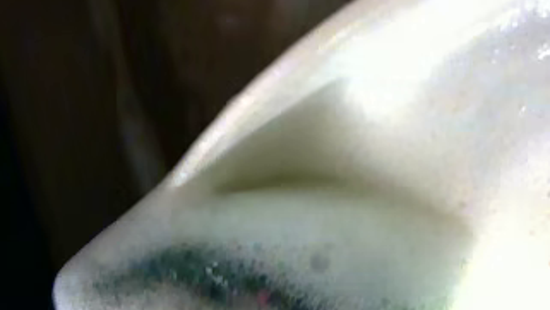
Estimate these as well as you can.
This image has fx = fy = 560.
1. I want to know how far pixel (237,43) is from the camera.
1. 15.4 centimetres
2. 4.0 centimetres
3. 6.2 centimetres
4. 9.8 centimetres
4.
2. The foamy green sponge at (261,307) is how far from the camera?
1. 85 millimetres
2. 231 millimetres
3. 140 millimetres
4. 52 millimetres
1.
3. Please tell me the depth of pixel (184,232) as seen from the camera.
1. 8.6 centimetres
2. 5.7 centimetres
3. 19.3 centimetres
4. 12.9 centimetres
1.
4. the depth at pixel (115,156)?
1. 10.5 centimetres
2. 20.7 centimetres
1.
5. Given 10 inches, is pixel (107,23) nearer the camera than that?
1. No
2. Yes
2.
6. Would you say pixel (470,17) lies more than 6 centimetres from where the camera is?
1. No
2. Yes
2.
